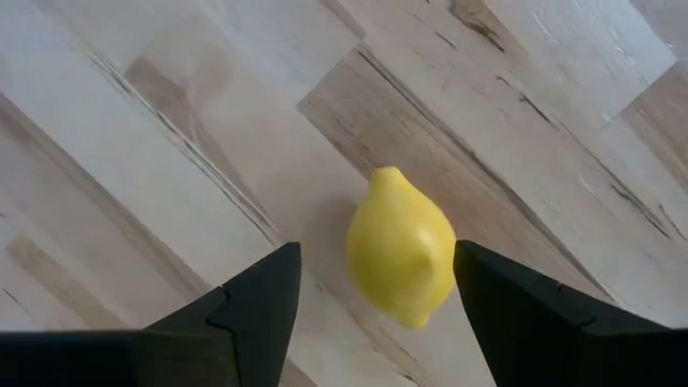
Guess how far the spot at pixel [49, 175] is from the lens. 158 mm
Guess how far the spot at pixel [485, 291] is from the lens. 86 mm
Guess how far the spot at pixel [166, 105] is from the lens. 154 mm
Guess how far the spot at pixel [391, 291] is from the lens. 130 mm
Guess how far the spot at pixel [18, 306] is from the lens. 167 mm
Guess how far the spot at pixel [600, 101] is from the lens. 155 mm
